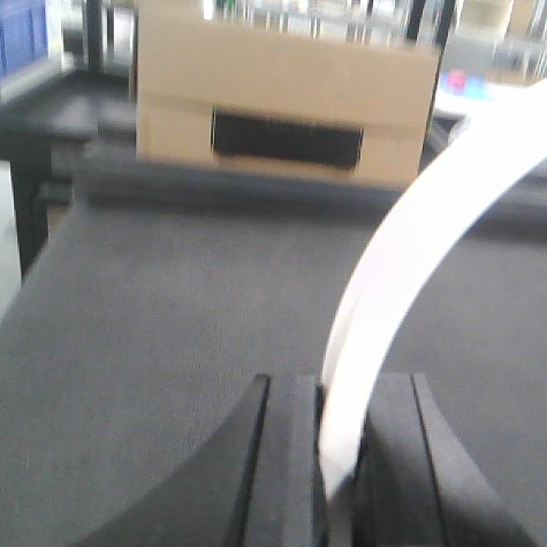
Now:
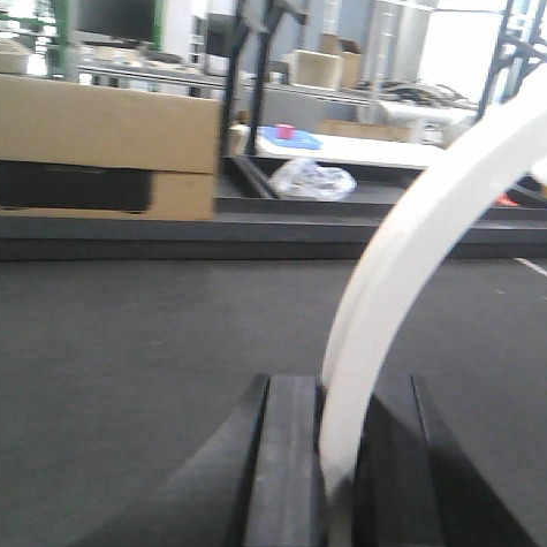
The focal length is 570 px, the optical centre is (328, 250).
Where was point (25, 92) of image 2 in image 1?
[252, 41]
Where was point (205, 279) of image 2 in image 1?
hidden
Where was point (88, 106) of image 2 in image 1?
[309, 57]
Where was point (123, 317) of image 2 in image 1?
[335, 277]
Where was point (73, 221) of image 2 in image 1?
[284, 173]
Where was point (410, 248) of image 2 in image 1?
moved
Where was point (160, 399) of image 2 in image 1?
hidden
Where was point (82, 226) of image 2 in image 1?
[292, 179]
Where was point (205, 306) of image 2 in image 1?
hidden
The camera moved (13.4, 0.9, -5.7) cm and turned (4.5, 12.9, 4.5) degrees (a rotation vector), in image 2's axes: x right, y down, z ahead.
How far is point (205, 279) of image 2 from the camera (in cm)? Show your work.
In image 1: hidden, so can't triangulate
Estimated depth ≈ 99.0 cm
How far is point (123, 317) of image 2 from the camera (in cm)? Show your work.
In image 1: (335, 277)
Lens distortion: small
With the camera's turn undone = (335, 277) rotated by (-4.5, -12.9, -4.5) degrees = (208, 328)
Parallax in x = 208 - 123 = 85 px
Pixels from centre = 208 - 328 = -120 px
Depth = (focal length × move right - pixels from centre × move ahead) / parallax = (570 × 13.4 - (-120) × (-5.7)) / 85 = (7638 - 684) / 85 = 6954 / 85 = 81.8 cm
